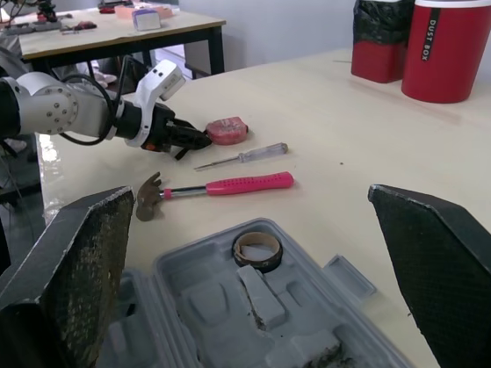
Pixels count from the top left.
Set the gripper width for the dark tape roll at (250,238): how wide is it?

0.043 m

